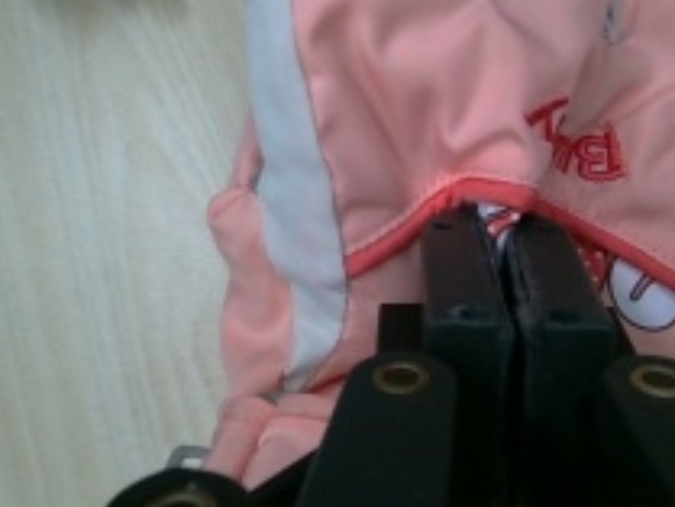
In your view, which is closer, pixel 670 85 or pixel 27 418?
pixel 670 85

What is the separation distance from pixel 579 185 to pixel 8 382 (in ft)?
0.478

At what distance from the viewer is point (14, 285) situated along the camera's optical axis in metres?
0.187

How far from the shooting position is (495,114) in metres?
0.098

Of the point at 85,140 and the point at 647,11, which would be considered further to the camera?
the point at 85,140

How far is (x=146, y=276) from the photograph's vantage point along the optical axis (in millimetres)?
180

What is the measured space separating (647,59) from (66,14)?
160 mm

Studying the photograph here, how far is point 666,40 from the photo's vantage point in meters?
0.104

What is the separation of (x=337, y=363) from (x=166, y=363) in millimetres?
77

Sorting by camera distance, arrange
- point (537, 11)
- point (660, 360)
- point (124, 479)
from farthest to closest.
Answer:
point (124, 479) → point (537, 11) → point (660, 360)

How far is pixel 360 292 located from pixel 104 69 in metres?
0.122

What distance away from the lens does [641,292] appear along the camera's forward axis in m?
0.098

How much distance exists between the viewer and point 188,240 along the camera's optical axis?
179mm

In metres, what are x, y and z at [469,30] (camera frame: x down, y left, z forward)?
(-0.033, -0.019, 0.099)

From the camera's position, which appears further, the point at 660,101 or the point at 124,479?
the point at 124,479

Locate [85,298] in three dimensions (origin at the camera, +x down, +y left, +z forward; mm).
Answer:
(11, 61, 182)

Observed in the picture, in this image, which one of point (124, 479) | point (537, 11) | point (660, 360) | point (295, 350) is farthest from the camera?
point (124, 479)

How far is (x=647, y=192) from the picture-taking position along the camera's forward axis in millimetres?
102

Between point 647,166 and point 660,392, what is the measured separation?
0.049 metres

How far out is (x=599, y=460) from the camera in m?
0.070

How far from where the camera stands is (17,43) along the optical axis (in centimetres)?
20.1

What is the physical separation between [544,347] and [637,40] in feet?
0.198

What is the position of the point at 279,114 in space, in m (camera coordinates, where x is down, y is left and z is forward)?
(-0.022, 0.009, 0.110)
